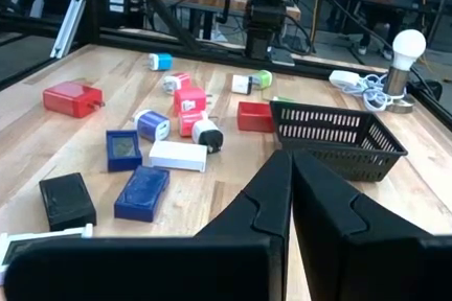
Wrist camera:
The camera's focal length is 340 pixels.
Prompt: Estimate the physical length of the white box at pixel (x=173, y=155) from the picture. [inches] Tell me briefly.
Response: I'd say 2.4 in.

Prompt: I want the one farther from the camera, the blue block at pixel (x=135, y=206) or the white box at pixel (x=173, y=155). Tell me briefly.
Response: The white box is deeper.

